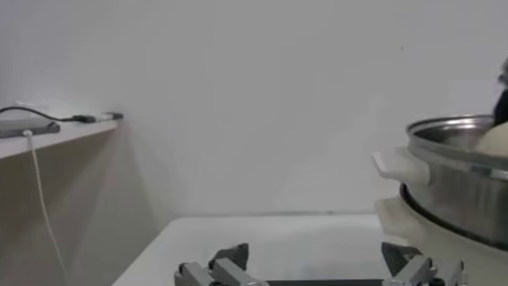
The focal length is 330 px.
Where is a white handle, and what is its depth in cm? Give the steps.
Location: (400, 167)
Edges: (376, 166), (427, 166)
Size in the image = 427 - 376 = 51 px
Physical size ≈ 4.8 cm
Distance from the camera = focal length × physical size / size in the image = 330 × 4.8 / 51 = 31.1 cm
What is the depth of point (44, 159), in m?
0.682
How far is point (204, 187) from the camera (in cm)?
69.1
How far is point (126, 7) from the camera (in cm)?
60.5
